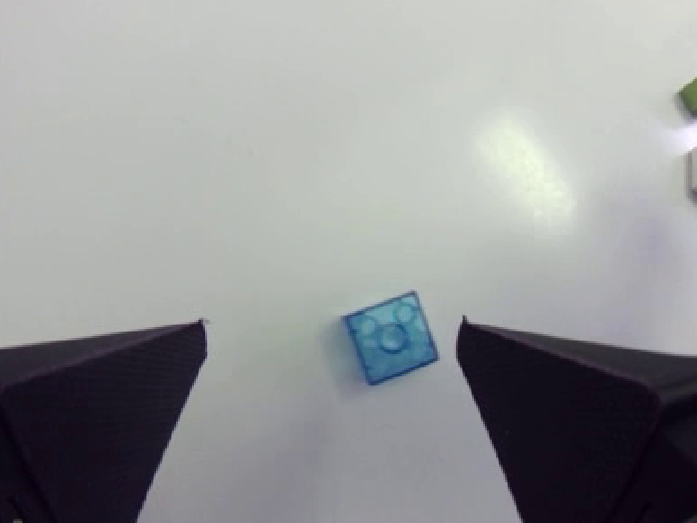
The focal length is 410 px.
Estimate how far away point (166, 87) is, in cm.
20.6
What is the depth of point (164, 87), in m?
0.21
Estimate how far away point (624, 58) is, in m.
0.21
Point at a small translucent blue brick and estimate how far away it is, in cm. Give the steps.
Location: (388, 327)
Endpoints: (358, 351), (427, 325)
Size in pixels = √((427 - 358)² + (351 - 325)²) = 74 px
Physical size ≈ 3.0 cm
Distance from the camera = focal length × physical size / size in pixels = 410 × 3.0 / 74 = 16.6 cm
